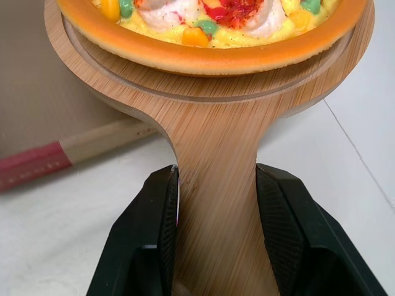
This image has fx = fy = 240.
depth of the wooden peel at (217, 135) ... 101 millimetres.
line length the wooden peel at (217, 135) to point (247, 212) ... 33 millimetres.
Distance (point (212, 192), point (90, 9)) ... 92 millimetres.
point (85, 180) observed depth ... 158 millimetres.
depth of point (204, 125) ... 103 millimetres.
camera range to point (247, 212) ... 89 millimetres.
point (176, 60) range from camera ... 91 millimetres.
